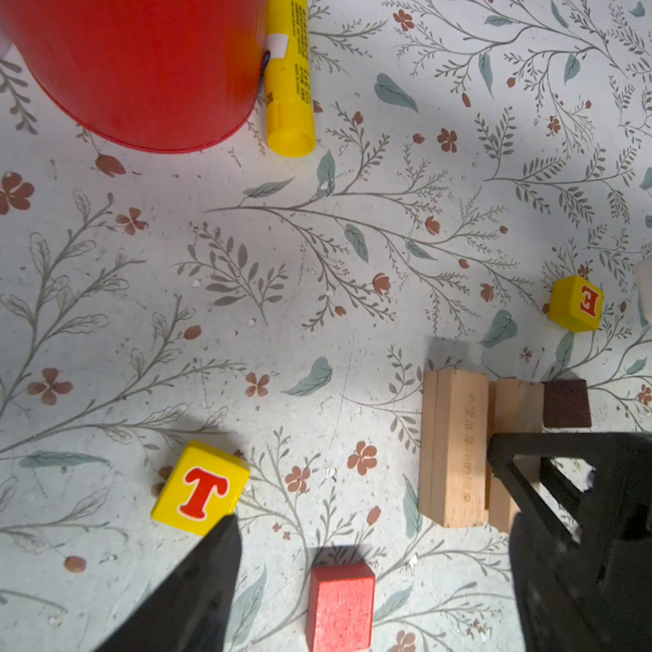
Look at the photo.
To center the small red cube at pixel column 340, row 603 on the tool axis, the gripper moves 0.015 m to the left and 0.101 m down.
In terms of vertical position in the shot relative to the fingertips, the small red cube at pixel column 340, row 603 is further down.
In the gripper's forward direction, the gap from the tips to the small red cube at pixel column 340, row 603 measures 0.039 m.
